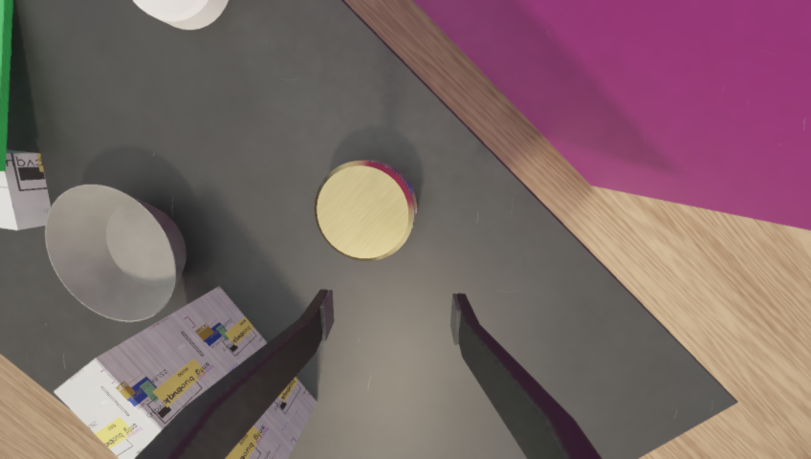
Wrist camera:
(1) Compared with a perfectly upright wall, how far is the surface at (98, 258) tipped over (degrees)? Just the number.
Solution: 32
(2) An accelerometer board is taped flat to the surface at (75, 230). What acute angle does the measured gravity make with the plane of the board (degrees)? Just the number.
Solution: 31
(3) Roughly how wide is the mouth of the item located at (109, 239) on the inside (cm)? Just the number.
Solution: 13
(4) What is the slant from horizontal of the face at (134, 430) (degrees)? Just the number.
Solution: 0
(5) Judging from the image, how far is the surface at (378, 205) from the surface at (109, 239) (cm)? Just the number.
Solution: 31
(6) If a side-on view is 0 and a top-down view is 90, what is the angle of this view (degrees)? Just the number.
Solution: 75
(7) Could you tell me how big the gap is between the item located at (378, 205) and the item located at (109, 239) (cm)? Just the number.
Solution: 14
